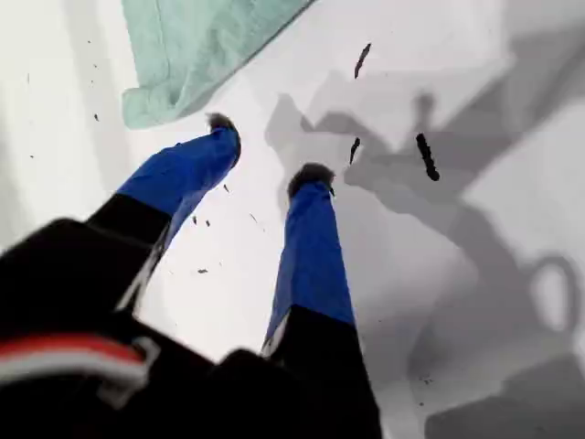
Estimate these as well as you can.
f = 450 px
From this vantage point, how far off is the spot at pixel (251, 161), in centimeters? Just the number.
21.4
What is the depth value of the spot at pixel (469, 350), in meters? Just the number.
0.174
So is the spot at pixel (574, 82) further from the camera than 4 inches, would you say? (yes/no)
yes
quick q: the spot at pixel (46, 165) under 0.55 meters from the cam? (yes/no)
yes
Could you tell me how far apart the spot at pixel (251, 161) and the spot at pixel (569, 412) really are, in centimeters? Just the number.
16.0
